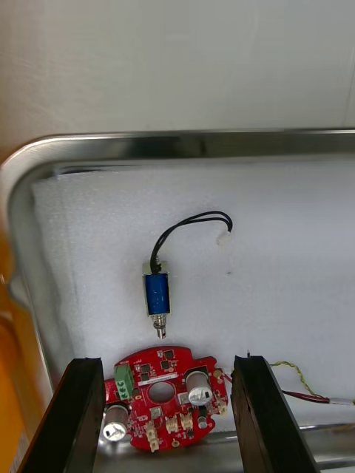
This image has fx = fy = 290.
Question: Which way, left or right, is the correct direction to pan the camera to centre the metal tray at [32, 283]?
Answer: left

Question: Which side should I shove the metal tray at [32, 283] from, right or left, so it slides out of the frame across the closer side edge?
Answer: right

